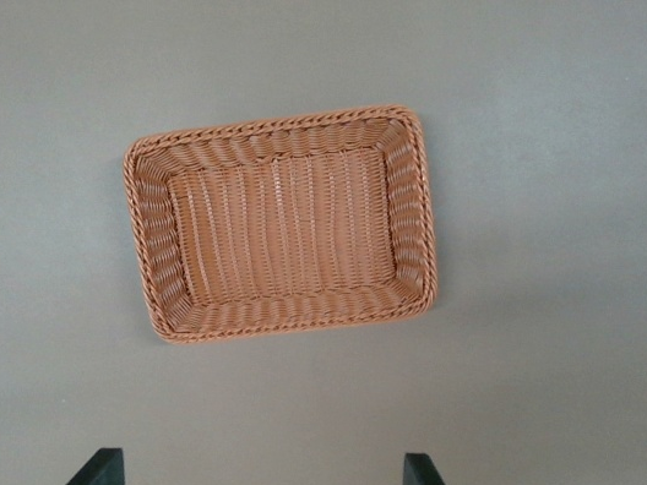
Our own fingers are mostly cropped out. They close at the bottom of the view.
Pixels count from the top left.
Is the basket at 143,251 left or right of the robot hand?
left
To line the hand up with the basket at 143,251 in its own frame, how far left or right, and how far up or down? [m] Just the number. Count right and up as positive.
[-0.167, 0.083]
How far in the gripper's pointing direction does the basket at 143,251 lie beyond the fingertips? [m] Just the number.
0.403
